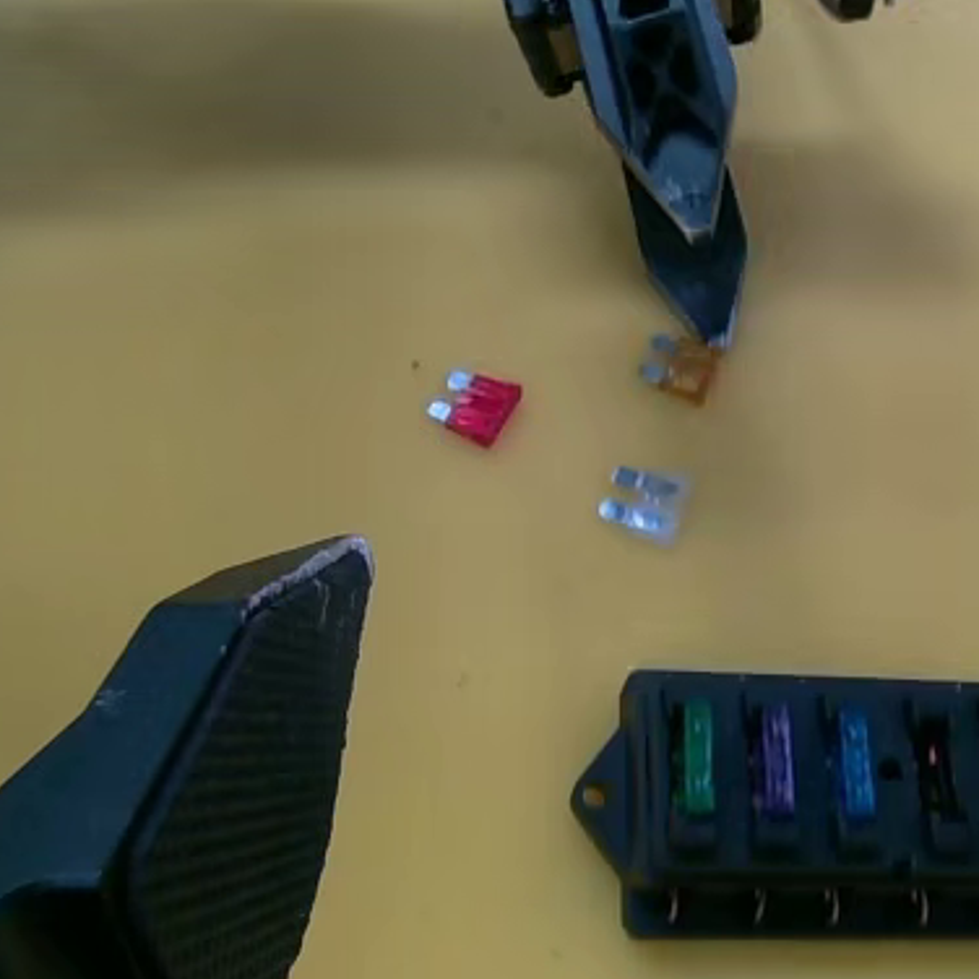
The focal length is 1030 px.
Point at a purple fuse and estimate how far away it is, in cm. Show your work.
Location: (774, 795)
Edge pixels: (775, 706), (775, 816)
Apparent size = 816 − 706 = 110 px
Physical size ≈ 2.0 cm
Distance from the camera = focal length × physical size ÷ apparent size = 1030 × 2.0 ÷ 110 = 18.7 cm
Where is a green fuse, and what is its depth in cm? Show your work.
Location: (693, 795)
Edge pixels: (695, 701), (695, 816)
Apparent size = 816 − 701 = 115 px
Physical size ≈ 2.0 cm
Distance from the camera = focal length × physical size ÷ apparent size = 1030 × 2.0 ÷ 115 = 17.9 cm
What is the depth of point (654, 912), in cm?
18.3
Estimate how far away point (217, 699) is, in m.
0.067
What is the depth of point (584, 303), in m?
0.273
